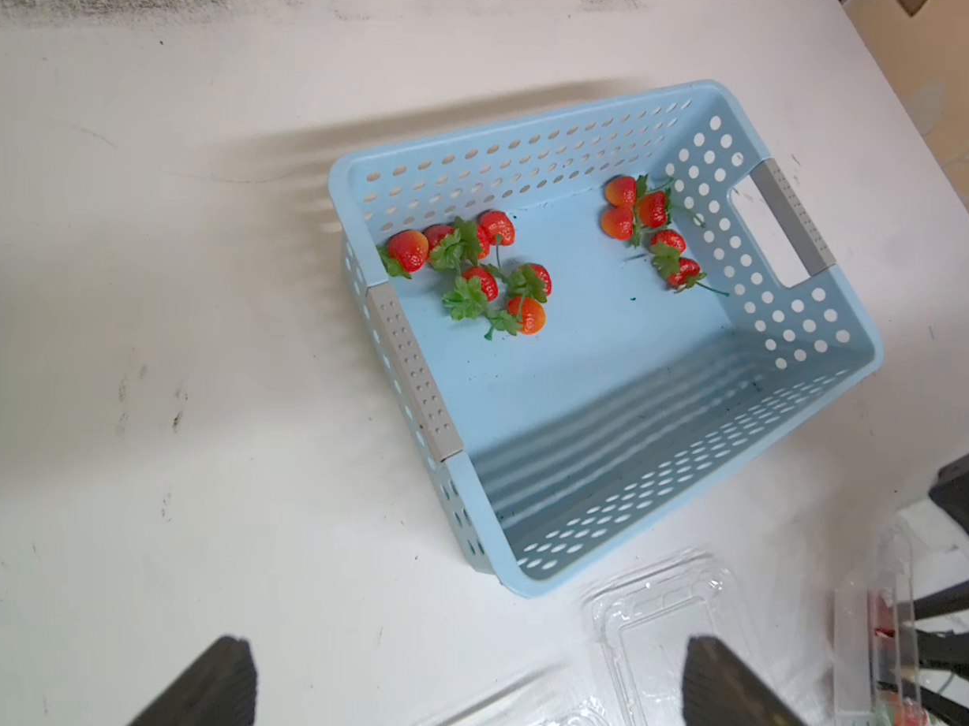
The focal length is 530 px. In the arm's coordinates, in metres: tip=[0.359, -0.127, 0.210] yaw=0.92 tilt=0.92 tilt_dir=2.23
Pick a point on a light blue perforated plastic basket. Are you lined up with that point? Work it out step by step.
Light blue perforated plastic basket: pixel (585, 423)
Spot straight below the gripper: (344, 626)
Gap right in the picture ≈ 0.143 m
Gap up in the picture ≈ 0.110 m
Picture right, in the arm's axes = (cos(yaw), sin(yaw)) = (cos(0.92), sin(0.92)) = (0.606, 0.796)
Picture up, in the arm's axes = (-sin(yaw), cos(yaw)) = (-0.796, 0.606)
Move = gap right × picture right + gap up × picture up = 0.143 × (0.606, 0.796) + 0.110 × (-0.796, 0.606) = (-0.001, 0.180) m
Goal = tip + move = (0.359, -0.127) + (-0.001, 0.180) = (0.358, 0.053) m
Distance to move = √((-0.001)² + 0.180²) = 0.180 m
Lined up (within 0.02 m)? 0.180 ≥ 0.02, so no
